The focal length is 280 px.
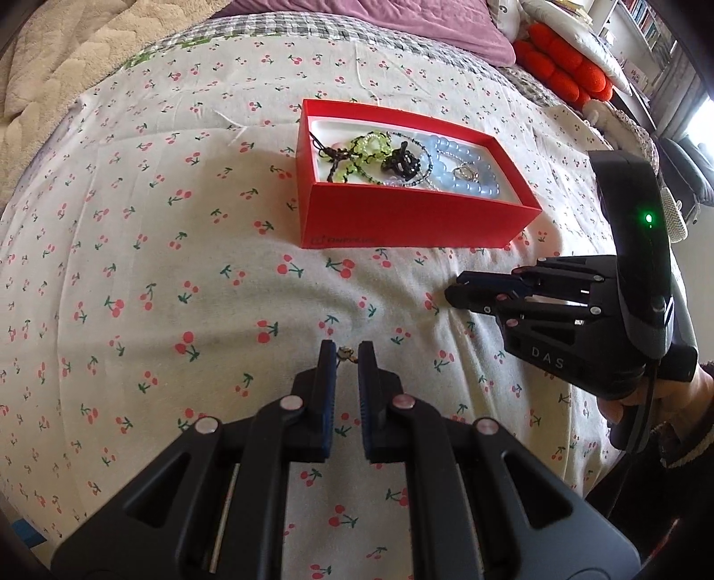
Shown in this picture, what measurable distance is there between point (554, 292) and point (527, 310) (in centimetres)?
4.6

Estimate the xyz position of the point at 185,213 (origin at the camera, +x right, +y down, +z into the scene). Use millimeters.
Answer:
(-107, -45, 159)

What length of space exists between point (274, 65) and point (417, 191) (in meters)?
0.274

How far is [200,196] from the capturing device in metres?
0.165

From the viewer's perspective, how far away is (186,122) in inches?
7.51

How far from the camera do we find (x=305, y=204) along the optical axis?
14.5 centimetres

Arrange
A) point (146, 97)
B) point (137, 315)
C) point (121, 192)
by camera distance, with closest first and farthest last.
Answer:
point (137, 315), point (121, 192), point (146, 97)

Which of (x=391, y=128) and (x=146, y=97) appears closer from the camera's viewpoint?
(x=391, y=128)

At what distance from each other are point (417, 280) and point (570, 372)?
0.115m

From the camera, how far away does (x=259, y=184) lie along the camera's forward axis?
17.7 centimetres

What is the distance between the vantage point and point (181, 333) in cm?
13.0

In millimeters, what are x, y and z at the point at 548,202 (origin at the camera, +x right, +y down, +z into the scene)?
(238, -92, 247)

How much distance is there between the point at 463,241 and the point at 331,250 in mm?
102

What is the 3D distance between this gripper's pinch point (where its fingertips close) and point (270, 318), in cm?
4.5

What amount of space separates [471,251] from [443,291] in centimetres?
5.0

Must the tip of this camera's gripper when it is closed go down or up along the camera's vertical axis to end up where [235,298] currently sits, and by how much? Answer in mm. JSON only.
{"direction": "up", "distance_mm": 25}

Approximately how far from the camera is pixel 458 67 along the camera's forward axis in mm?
345

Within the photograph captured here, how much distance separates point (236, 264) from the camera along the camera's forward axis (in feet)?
0.494

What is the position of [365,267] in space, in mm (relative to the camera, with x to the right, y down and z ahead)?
(13, -8, 175)

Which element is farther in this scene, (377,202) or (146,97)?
(146,97)

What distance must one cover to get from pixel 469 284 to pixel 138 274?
215 millimetres

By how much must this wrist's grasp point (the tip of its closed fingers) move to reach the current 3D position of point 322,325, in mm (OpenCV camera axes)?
(-12, -10, 22)

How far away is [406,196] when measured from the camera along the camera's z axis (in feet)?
0.461

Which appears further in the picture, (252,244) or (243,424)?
(252,244)

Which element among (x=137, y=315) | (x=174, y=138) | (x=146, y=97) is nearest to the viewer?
(x=137, y=315)

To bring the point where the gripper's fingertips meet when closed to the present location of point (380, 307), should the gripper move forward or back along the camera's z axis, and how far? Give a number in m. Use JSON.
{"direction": "forward", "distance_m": 0.037}

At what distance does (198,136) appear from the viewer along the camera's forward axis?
0.193m
